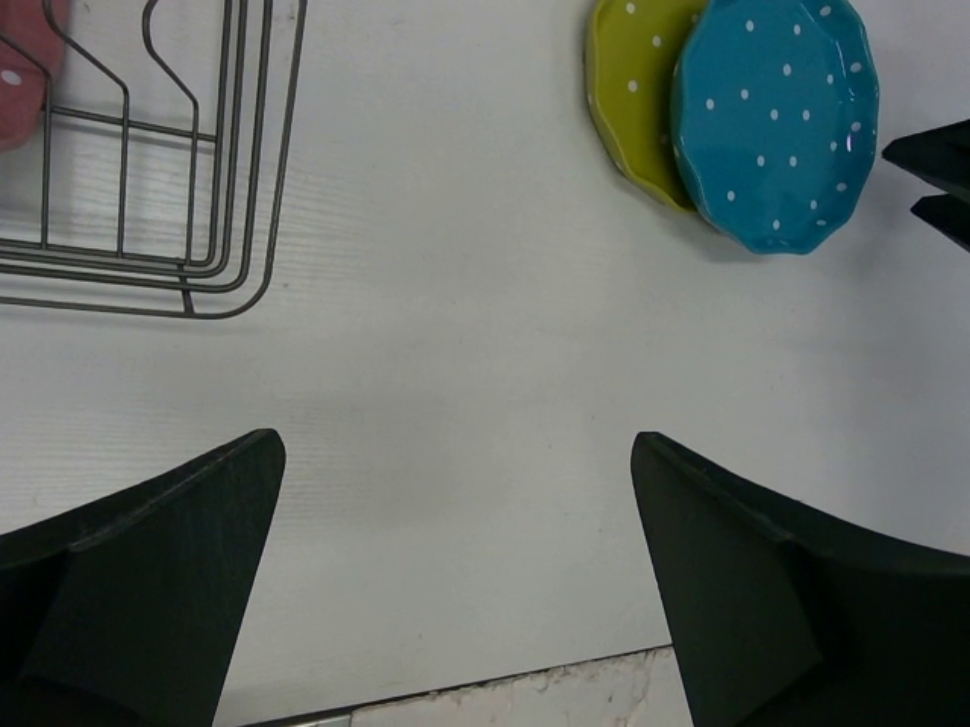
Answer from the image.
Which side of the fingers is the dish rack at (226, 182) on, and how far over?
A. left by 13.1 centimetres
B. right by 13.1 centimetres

A

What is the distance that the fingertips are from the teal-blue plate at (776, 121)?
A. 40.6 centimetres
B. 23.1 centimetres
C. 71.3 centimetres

A

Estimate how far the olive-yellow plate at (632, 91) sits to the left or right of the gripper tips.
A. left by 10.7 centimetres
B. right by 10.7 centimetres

B

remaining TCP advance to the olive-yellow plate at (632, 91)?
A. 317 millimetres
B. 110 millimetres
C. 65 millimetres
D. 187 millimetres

A

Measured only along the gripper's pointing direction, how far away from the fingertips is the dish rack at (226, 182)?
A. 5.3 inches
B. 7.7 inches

B

